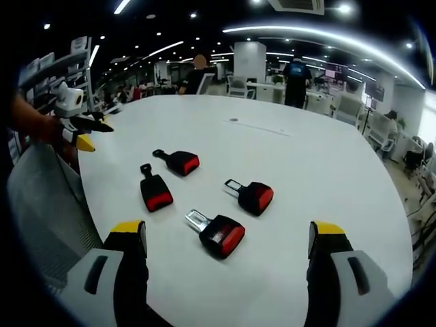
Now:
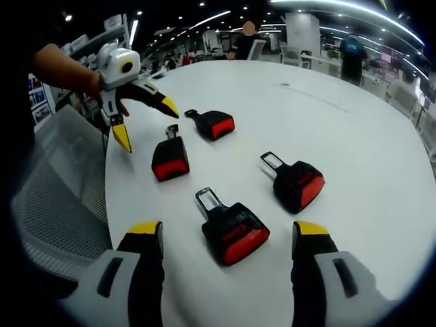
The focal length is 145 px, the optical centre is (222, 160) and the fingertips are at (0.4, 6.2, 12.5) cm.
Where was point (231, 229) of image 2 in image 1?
[220, 231]
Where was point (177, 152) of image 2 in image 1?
[161, 187]
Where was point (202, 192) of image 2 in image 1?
[190, 213]
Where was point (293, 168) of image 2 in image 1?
[249, 187]
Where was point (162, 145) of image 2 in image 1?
[145, 182]
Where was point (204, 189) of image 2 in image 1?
[190, 210]
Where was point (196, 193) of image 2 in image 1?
[185, 215]
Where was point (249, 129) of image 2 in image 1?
[210, 164]
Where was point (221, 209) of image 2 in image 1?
[207, 222]
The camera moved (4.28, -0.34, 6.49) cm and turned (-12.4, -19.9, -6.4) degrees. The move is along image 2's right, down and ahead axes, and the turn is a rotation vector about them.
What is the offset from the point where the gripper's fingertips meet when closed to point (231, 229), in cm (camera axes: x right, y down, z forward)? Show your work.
Same point in image 1: (220, 231)
Lens distortion: small
Without the rotation = (220, 231) rotated by (12.4, 19.9, 6.4) degrees = (264, 200)
Disparity in x = 264 - 231 = 33 px
Pixels from centre = 264 - 222 = 42 px
Depth = (focal length × move right - pixels from centre × move ahead) / disparity = (145 × 4.28 - 42 × 6.49) / 33 = (620.6 - 272.58) / 33 = 348.02 / 33 = 10.5 cm
Right of the camera ≈ 0.7 cm
Down from the camera ≈ 5.5 cm
From the fingertips = (right, down, depth) - fingertips = (0.7, 5.5, 10.5) - (0.4, 6.2, 12.5) = (0.3, -0.7, -2.0) cm
Would closing now pinch that exact spot? yes
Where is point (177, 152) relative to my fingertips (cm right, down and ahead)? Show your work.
Same point in image 1: (161, 187)
Lens distortion: too large to triangulate
Depth ≈ 19.5 cm
Right of the camera ≈ -6.3 cm
Down from the camera ≈ -1.2 cm
From the fingertips = (right, down, depth) - fingertips = (-6.3, -1.2, 19.5) - (0.4, 6.2, 12.5) = (-6.7, -7.4, 7.0) cm
Would closing now pinch that exact spot? no
